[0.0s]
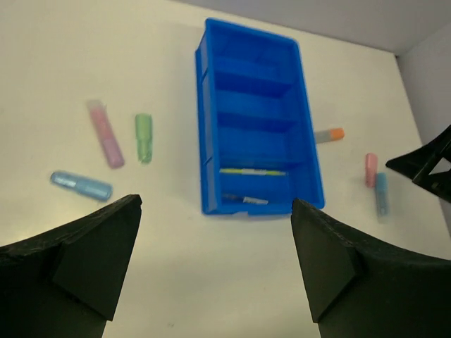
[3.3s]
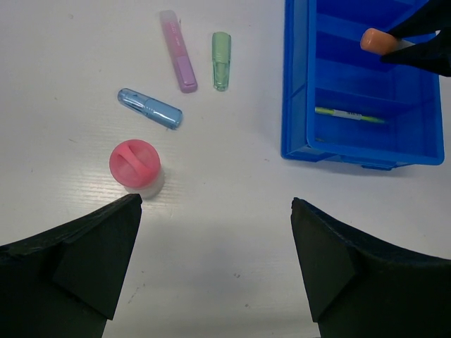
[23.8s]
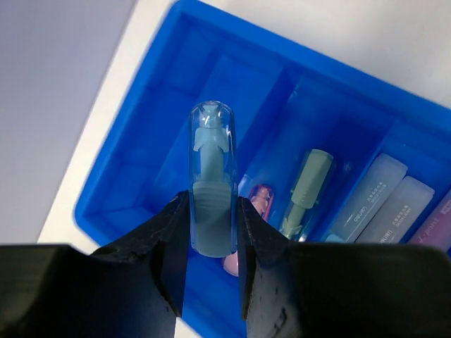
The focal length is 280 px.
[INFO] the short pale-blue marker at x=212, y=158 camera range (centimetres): 13.5
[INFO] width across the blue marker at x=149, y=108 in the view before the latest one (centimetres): 2.5
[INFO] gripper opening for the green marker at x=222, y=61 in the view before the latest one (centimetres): 2.5
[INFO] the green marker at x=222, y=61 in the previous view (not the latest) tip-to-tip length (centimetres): 8.7
